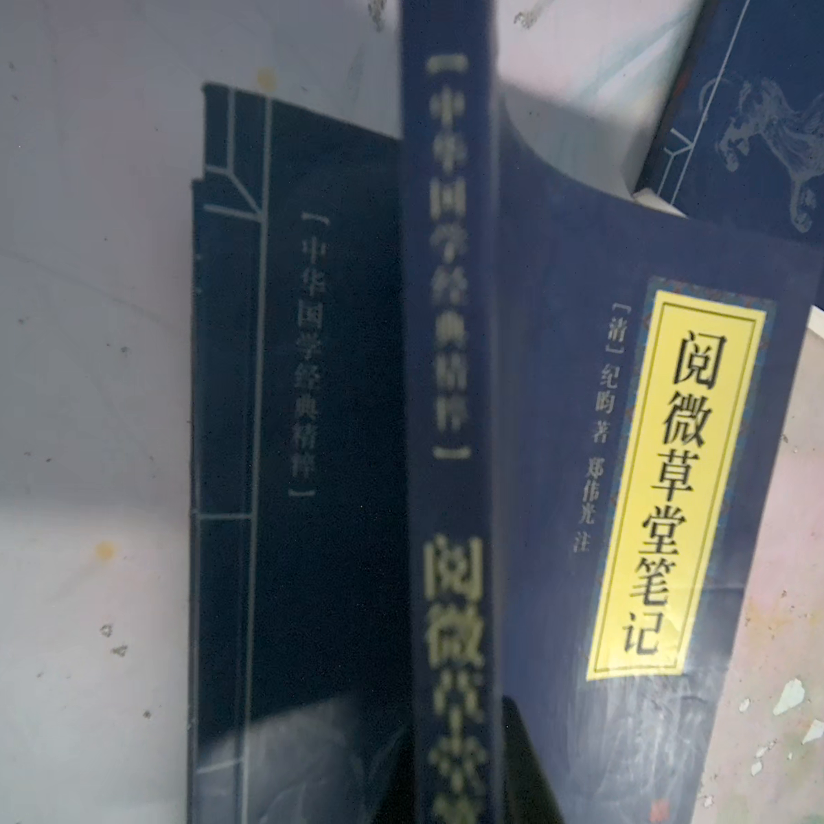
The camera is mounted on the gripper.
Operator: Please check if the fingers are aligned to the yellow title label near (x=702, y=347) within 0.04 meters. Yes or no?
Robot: no
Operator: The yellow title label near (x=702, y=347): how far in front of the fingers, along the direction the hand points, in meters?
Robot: 0.044
